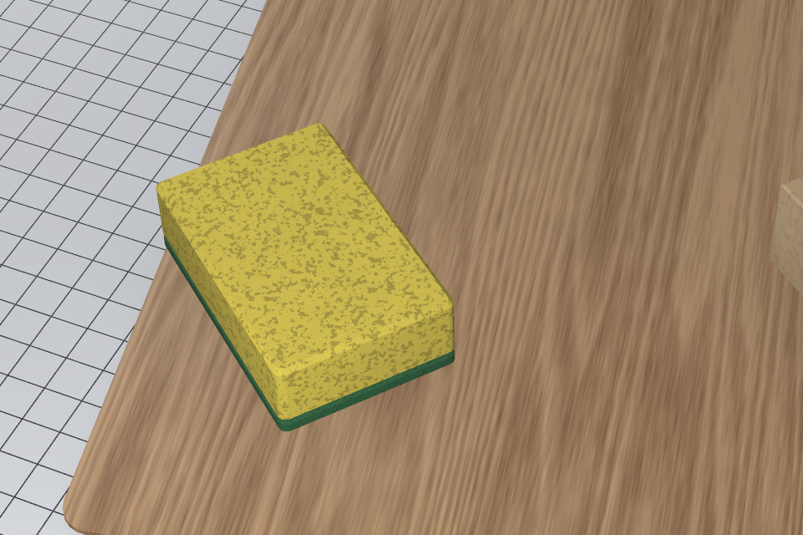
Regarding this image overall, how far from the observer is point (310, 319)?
788 mm

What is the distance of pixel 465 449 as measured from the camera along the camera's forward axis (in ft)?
2.586

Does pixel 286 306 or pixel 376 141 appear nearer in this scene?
pixel 286 306

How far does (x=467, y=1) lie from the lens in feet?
3.158

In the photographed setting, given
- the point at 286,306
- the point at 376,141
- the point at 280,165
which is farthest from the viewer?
the point at 376,141

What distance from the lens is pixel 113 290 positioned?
0.851 m

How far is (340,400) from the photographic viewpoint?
799 millimetres

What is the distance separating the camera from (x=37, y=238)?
2.861ft

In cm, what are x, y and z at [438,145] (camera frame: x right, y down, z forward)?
(1.6, -5.1, 89.9)

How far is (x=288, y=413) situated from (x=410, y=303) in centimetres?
6.0

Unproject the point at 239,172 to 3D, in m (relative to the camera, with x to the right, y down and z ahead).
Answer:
(-0.064, -0.037, 0.842)

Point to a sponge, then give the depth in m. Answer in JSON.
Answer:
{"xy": [306, 276], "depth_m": 0.802}

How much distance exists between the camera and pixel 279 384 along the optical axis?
775 millimetres

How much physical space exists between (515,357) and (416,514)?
83mm

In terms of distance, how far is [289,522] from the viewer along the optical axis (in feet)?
2.519

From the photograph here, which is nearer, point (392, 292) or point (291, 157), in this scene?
point (392, 292)

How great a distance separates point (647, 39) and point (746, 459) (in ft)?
0.770
